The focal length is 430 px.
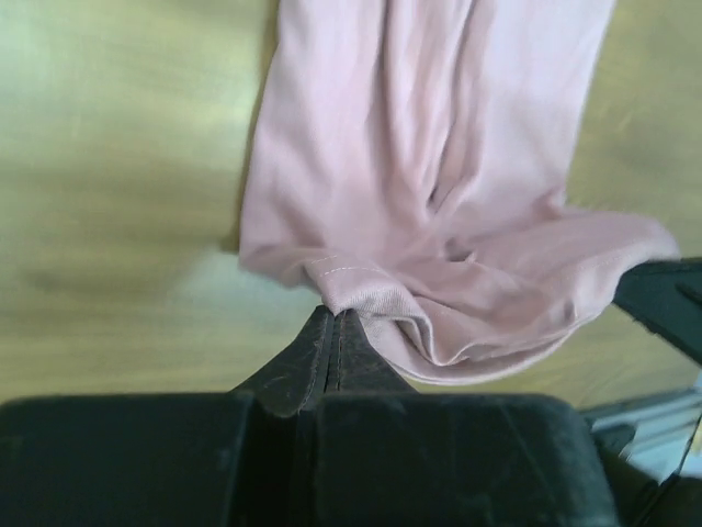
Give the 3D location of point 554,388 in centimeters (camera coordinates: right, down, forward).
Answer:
(18.4, 10.9, 39.1)

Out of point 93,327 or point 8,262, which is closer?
point 8,262

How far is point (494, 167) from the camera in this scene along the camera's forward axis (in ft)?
0.876

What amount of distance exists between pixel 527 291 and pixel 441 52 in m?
0.126

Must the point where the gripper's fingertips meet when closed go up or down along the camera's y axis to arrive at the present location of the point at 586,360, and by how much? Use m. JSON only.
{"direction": "down", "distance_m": 0.071}

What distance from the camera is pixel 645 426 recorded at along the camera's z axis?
0.524 metres

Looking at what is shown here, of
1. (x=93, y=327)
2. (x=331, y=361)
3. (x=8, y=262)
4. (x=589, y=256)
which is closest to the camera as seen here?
(x=331, y=361)

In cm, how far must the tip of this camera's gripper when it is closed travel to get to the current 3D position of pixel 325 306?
1.0

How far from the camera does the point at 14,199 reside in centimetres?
15.2

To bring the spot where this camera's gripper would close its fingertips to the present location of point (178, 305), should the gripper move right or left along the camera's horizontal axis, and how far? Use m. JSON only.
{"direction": "left", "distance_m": 0.073}

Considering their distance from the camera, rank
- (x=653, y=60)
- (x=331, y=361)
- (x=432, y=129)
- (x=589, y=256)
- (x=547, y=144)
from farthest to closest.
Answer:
(x=653, y=60)
(x=547, y=144)
(x=432, y=129)
(x=589, y=256)
(x=331, y=361)

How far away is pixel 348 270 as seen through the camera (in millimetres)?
146

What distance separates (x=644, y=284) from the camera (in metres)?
0.202

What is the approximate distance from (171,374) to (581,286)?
19.4 centimetres

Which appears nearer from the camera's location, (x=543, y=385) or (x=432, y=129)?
(x=432, y=129)

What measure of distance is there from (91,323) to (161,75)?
10.4 centimetres

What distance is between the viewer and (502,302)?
20.3cm

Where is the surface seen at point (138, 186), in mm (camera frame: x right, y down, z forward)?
(-87, -34, 172)

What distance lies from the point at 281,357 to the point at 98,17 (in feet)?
0.469

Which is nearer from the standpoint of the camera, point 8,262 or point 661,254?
point 8,262

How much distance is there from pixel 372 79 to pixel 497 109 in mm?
89

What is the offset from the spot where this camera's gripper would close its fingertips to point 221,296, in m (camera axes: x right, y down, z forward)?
(-0.057, -0.003, 0.053)

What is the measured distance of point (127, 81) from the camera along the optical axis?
161 mm

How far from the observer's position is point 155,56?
0.163m

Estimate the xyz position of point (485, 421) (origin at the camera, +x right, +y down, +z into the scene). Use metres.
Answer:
(0.010, 0.012, 0.033)

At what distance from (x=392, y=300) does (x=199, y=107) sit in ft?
0.373

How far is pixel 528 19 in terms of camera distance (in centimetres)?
24.7
